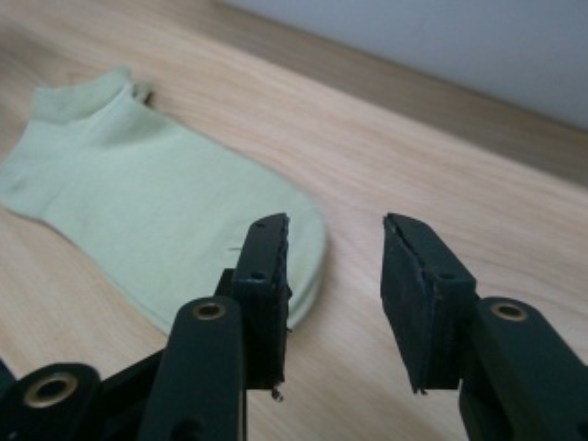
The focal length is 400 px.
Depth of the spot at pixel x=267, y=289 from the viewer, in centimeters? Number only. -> 7.4
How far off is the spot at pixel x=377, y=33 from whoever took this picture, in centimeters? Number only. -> 17.7
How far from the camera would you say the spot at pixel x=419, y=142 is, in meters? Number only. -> 0.173
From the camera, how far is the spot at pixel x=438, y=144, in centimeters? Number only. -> 17.0
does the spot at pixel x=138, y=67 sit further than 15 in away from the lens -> no
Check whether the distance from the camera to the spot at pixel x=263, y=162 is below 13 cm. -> no
